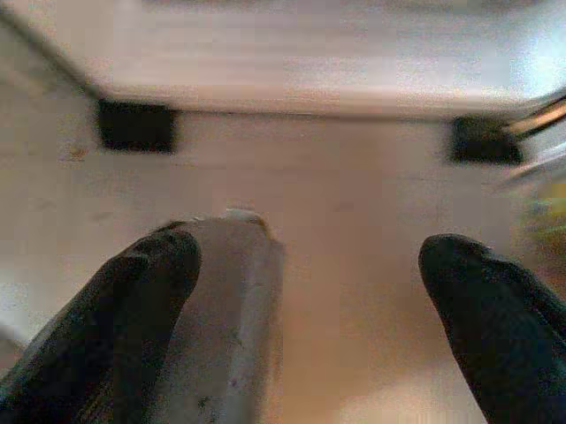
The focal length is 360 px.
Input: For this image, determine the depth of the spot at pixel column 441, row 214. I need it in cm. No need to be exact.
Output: 51 cm
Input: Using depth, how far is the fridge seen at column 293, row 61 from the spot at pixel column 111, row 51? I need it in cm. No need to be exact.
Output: 25 cm
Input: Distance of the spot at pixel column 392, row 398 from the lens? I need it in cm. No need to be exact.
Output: 50 cm
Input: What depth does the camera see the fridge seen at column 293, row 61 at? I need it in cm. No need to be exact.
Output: 48 cm
